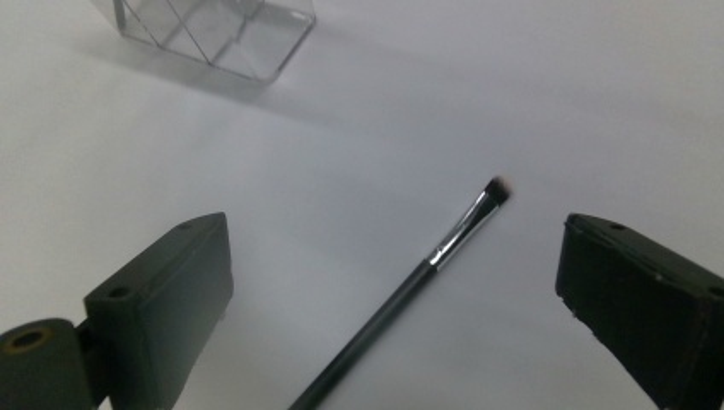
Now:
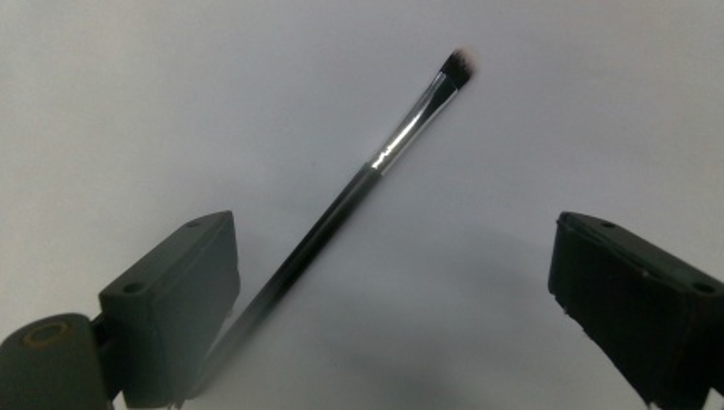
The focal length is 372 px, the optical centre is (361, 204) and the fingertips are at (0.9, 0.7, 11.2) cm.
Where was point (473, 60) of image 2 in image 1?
[510, 184]
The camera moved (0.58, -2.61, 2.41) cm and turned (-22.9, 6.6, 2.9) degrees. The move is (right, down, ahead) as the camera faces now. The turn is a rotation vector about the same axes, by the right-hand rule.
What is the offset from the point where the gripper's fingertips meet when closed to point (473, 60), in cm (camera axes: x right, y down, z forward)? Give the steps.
In image 1: (510, 184)
Lens distortion: small
With the camera's turn undone = (510, 184) rotated by (22.9, -6.6, -2.9) degrees = (470, 20)
Shift in y = 20 − 60 = -40 px
Pixels from centre = 20 − 204 = -184 px
Depth = (focal length × move down − pixels from centre × move ahead) / shift = (372 × (-2.61) − (-184) × 2.41) / (-40) = (-970.92 − (-443.44)) / (-40) = -527.48 / (-40) = 13.2 cm
Right of the camera = (x − centre x) × depth / focal length = (473 − 361) × 13.2 / 372 = 4.0 cm
Down from the camera = (y − centre y) × depth / focal length = (60 − 204) × 13.2 / 372 = -5.1 cm
Offset = (right, down, depth) − fingertips = (4.0, -5.1, 13.2) − (0.9, 0.7, 11.2) = (3.1, -5.8, 2.0) cm
Between the fingers? no
